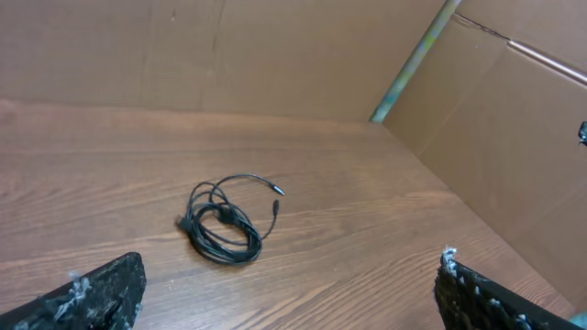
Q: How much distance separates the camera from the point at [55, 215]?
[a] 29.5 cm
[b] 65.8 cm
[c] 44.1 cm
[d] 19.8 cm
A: [c]
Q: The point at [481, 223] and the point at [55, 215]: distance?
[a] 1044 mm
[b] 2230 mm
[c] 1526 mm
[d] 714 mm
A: [a]
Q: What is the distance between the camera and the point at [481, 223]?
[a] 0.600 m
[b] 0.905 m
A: [b]
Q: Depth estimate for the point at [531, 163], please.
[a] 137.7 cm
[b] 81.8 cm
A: [b]
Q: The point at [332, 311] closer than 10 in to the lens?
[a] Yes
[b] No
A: [b]
